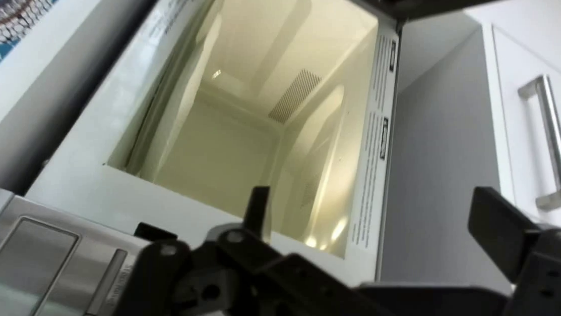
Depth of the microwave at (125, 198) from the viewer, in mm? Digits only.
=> 255
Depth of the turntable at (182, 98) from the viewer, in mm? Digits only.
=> 318
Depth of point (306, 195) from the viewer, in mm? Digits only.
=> 512
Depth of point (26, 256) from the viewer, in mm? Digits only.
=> 189
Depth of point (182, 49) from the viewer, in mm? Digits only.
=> 329
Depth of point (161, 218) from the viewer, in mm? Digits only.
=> 259
